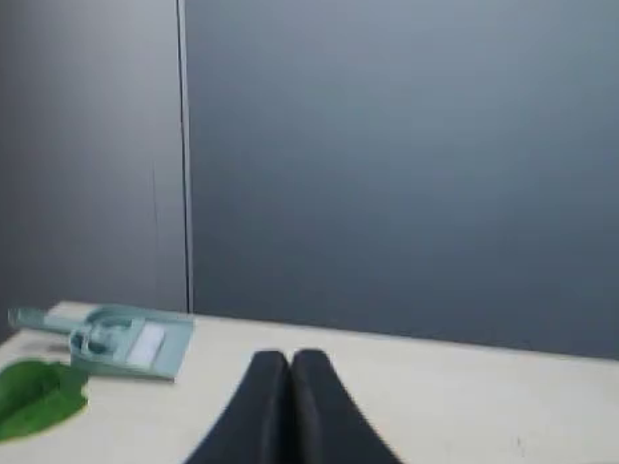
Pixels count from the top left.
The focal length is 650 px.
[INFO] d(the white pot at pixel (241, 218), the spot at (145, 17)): No white pot in view
